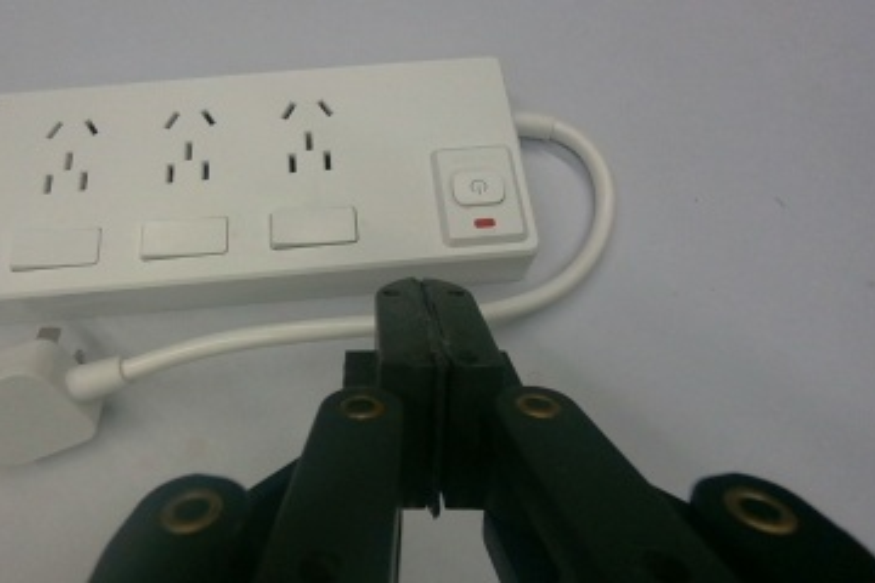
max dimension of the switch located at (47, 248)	1.2 in.
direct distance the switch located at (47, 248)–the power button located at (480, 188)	5.9 in.
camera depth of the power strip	7.4 in.
